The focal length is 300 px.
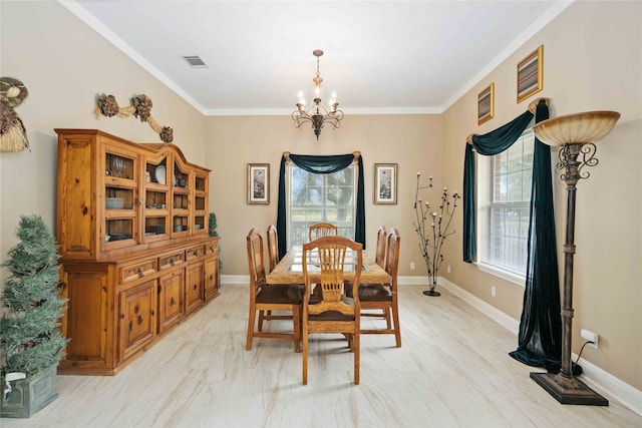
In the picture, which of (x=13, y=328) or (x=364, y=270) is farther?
(x=364, y=270)

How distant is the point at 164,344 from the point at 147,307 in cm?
41

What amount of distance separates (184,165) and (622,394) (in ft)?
14.6

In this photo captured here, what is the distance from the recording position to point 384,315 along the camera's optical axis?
3209 millimetres

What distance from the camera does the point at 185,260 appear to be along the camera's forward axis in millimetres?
3508

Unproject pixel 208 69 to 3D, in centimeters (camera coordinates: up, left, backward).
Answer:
(181, 142, -380)

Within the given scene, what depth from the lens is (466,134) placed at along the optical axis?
4332 millimetres

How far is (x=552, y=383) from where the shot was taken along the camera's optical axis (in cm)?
219

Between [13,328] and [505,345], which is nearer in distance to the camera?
[13,328]

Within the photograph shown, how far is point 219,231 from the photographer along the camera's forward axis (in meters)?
5.33

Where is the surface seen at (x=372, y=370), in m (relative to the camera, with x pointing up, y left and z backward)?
(-1.27, -0.42, -2.45)

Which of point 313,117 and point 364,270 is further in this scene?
point 313,117

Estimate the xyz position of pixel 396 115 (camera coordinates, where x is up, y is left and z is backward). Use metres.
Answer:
(1.71, -1.31, -5.25)

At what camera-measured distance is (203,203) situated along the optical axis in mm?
4375

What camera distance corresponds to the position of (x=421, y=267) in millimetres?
5246

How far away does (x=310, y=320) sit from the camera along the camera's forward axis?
2318 mm

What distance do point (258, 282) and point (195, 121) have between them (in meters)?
3.25

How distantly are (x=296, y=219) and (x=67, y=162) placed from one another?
11.3 feet

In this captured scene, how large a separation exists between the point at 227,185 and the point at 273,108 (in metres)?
1.56

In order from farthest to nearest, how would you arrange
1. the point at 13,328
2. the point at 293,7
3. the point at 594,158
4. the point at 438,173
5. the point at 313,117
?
1. the point at 438,173
2. the point at 313,117
3. the point at 293,7
4. the point at 594,158
5. the point at 13,328

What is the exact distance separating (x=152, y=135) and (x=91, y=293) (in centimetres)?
219

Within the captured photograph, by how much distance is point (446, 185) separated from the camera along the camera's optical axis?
5082mm

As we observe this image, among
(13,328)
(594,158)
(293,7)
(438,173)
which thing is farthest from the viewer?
(438,173)
